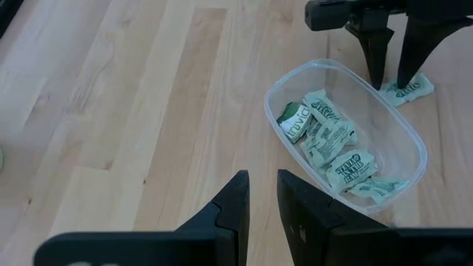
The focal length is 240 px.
Would a move to the left bring the gripper in line with the pale green sachet at pixel (352, 167)? (yes/no)
=> no
How far in the gripper's pointing direction does the pale green sachet at pixel (352, 167) lie beyond the fingertips?
=> Projected onto the approach axis, the distance from the fingertips to the pale green sachet at pixel (352, 167) comes to 4.7 inches.
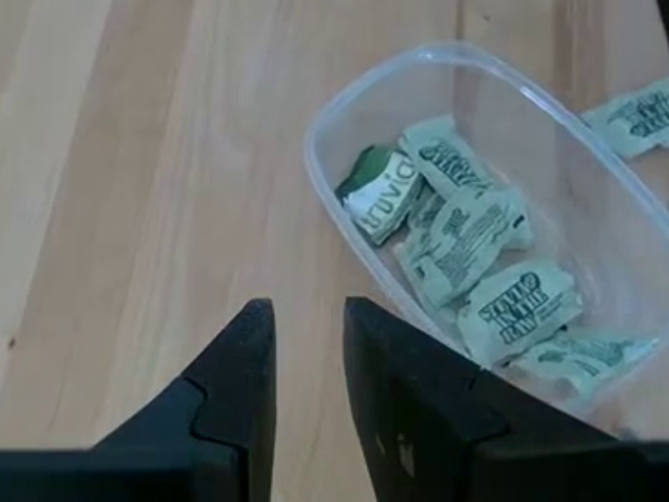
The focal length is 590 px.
Would a move to the left bring the gripper in line with the pale green sachet at pixel (662, 115)? (yes/no)
=> no
How far in the gripper's pointing direction does the pale green sachet at pixel (662, 115) lie beyond the fingertips?
=> Projected onto the approach axis, the distance from the fingertips to the pale green sachet at pixel (662, 115) comes to 6.7 inches.
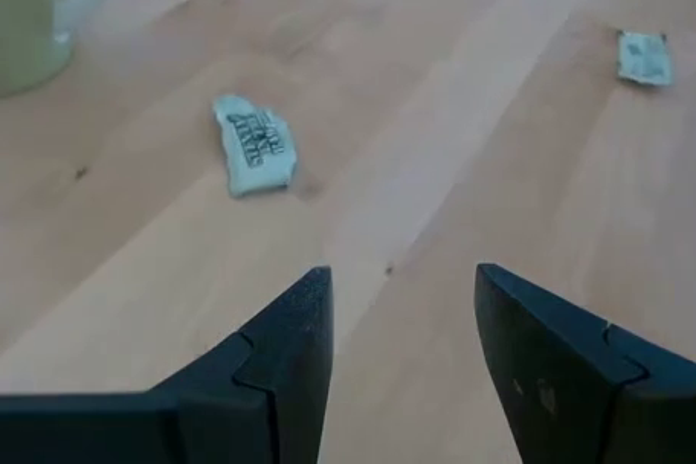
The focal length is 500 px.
Would a move to the left bring the gripper in line with the pale green sachet at pixel (257, 141)? (yes/no)
=> yes
How far in the gripper's pointing direction does the pale green sachet at pixel (257, 141) lie beyond the fingertips?
=> Projected onto the approach axis, the distance from the fingertips to the pale green sachet at pixel (257, 141) comes to 4.8 inches.
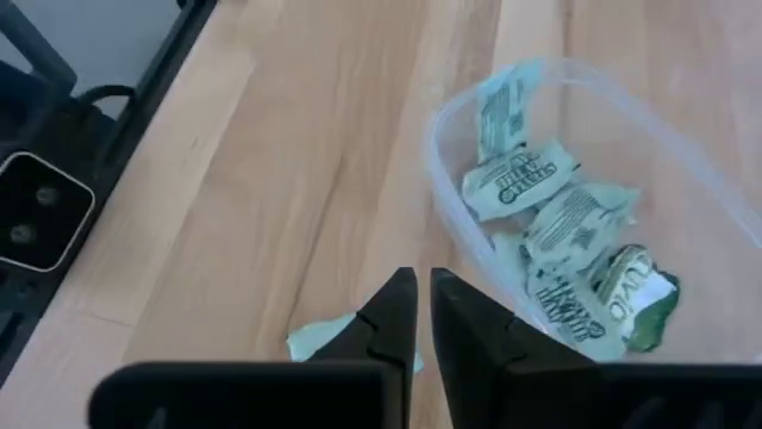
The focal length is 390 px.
Would a move to the left bring the gripper in line with the pale green sachet at pixel (525, 174)? (yes/no)
=> no
How far in the gripper's pointing direction does the pale green sachet at pixel (525, 174) lie beyond the fingertips?
=> Projected onto the approach axis, the distance from the fingertips to the pale green sachet at pixel (525, 174) comes to 3.7 inches.
